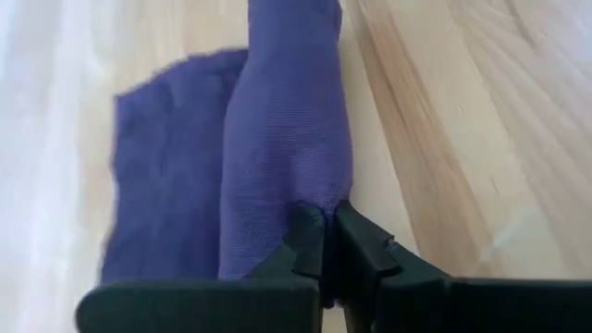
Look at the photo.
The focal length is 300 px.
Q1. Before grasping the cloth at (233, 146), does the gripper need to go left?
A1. yes

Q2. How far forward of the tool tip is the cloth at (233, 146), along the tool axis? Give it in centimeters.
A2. Around 1.4cm forward.

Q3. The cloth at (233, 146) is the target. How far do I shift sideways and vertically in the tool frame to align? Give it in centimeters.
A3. It's 3.5cm left and 2.4cm up.

